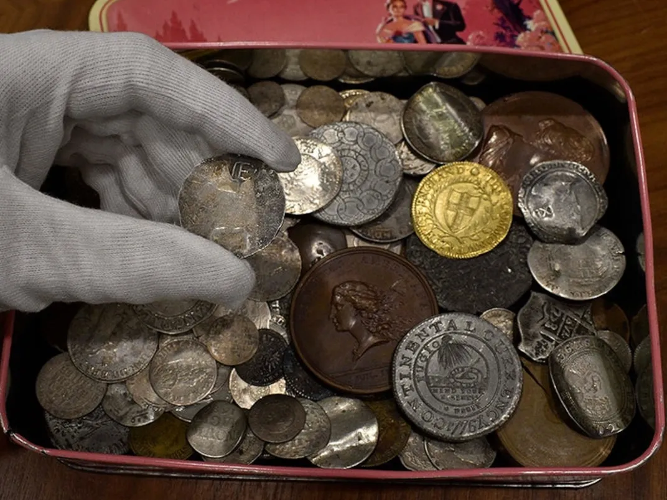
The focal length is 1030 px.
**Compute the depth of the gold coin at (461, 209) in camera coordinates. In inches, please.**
~12.9 in

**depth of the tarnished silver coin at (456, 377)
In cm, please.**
~31.2 cm

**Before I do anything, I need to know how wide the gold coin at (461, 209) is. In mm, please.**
~32 mm

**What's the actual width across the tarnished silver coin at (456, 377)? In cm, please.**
~4.0 cm

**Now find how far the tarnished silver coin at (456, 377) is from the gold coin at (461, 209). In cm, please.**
~5.4 cm

